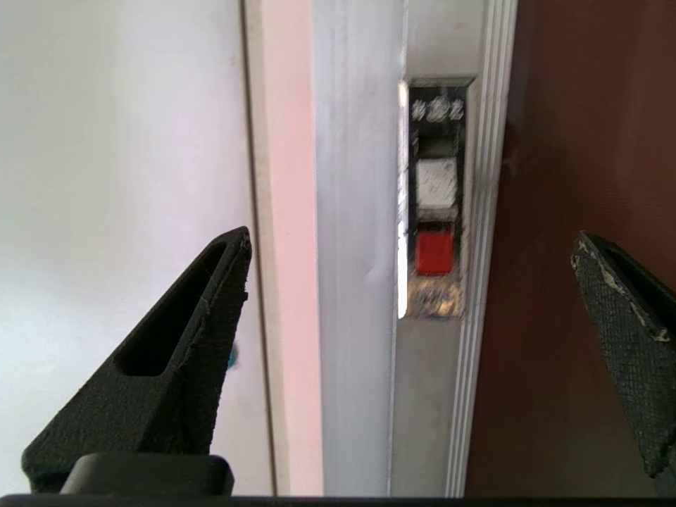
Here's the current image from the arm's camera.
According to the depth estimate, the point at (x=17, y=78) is 18.9 in from the camera.
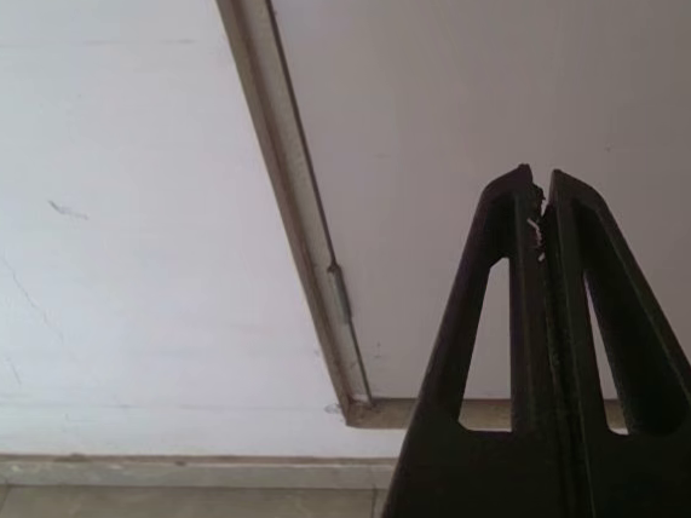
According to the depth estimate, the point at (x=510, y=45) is 27.3 in from the camera.
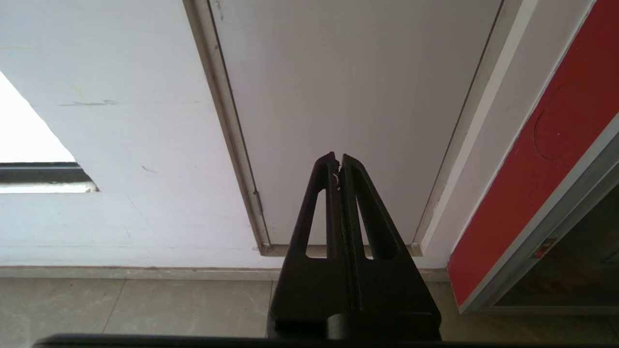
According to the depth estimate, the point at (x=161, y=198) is 36.6 in from the camera.
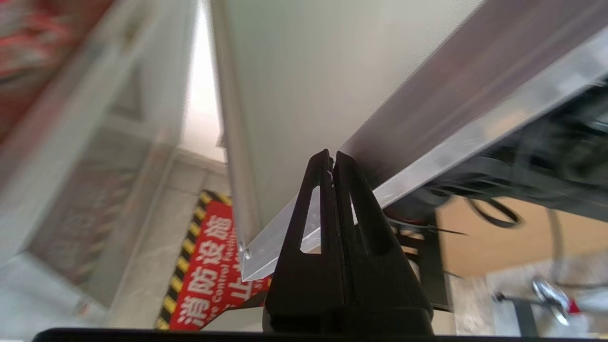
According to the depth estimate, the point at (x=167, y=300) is 50.6 in from the camera.
